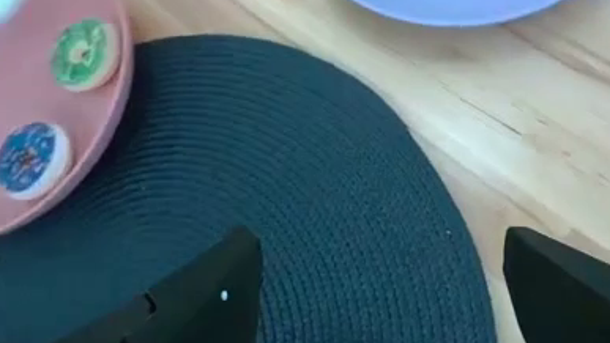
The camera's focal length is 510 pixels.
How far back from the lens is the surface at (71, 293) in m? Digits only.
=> 0.312
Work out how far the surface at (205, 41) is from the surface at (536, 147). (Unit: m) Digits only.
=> 0.210
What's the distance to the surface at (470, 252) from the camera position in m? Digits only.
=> 0.248
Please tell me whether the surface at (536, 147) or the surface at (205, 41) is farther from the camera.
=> surface at (205, 41)
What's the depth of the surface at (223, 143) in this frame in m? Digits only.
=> 0.307
